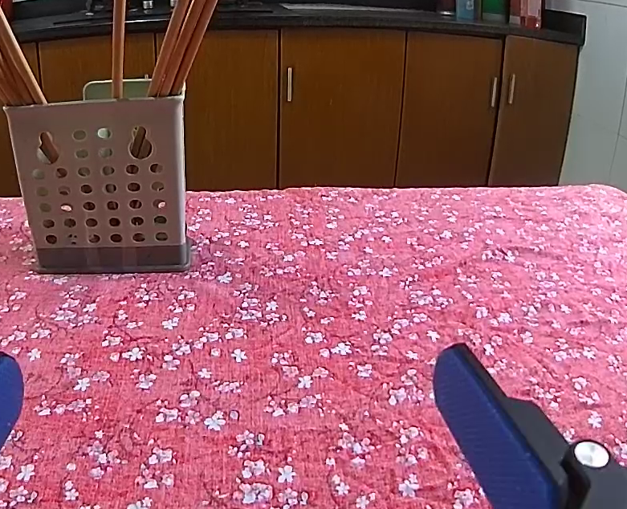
Query: camera-to-spot at pixel x=166, y=233 minus camera-to-spot at pixel x=543, y=456, in cm?
Result: approximately 30 centimetres
Query: Depth estimate for the spot at pixel x=502, y=76, please. Answer in cm.
Result: approximately 162 centimetres
Query: Along the viewing direction, how far away is the spot at pixel x=95, y=266, in cm?
Result: approximately 38 centimetres
Query: What's the range from the camera to the spot at pixel x=405, y=182, in cm?
Result: approximately 176 centimetres
Query: Range to the spot at pixel x=284, y=64, in cm?
Result: approximately 147 centimetres
Query: distance camera the spot at pixel x=334, y=162
Answer in cm.
Result: approximately 167 centimetres
Query: How far does the spot at pixel x=284, y=64 sit from the spot at pixel x=543, y=456, in cm?
Result: approximately 153 centimetres
